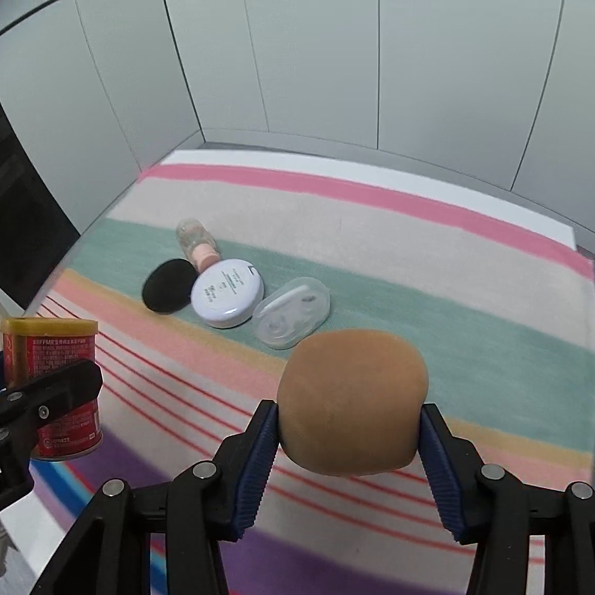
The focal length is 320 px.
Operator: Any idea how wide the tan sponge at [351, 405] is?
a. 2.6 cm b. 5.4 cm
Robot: b
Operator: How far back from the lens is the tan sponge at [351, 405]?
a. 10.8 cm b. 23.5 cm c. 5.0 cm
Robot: a
